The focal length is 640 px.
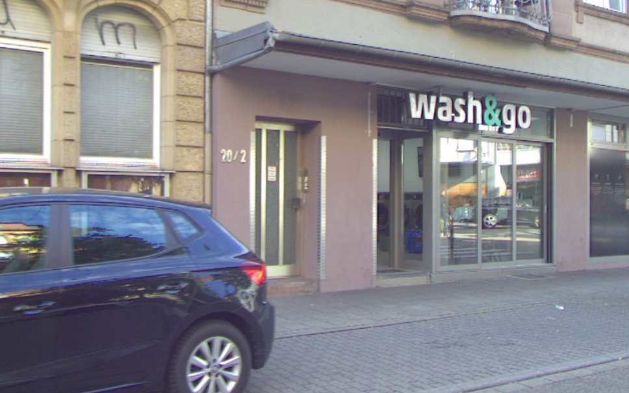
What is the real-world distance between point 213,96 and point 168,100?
0.58 metres

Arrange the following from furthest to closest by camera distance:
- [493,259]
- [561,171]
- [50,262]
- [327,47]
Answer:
[561,171]
[493,259]
[327,47]
[50,262]

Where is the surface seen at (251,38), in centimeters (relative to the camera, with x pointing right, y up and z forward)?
(-74, 178, 741)

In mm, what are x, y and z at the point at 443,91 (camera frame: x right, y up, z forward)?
(2084, 1663, 10765)

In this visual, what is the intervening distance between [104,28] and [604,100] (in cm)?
920

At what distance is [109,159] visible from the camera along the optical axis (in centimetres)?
779

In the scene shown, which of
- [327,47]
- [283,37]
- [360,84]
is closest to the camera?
[283,37]

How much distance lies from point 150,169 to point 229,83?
153 centimetres

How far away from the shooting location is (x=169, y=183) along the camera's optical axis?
8005mm

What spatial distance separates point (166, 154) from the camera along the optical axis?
8023 millimetres

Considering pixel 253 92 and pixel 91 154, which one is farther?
pixel 253 92

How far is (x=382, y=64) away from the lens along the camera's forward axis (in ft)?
28.8

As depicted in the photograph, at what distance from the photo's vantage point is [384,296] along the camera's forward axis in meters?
8.78

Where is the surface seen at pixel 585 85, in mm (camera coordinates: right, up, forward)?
(4517, 1803, 11304)

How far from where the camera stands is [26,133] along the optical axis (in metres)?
7.24

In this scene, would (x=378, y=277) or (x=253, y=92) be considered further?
(x=378, y=277)

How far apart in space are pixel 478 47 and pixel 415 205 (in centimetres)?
314

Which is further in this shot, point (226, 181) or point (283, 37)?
point (226, 181)

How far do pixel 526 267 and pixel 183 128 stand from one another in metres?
7.06

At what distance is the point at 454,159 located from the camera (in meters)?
14.9

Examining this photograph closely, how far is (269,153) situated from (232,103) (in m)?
1.81

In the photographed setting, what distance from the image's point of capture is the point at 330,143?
9345 mm

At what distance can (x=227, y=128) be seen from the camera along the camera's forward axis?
327 inches
